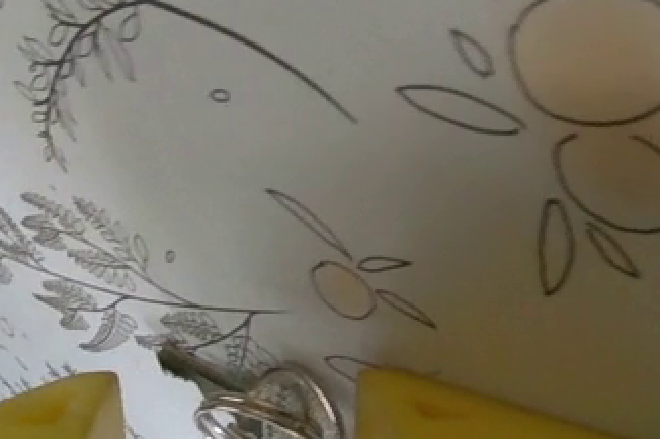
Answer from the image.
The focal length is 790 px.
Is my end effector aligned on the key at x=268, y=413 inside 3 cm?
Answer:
Yes
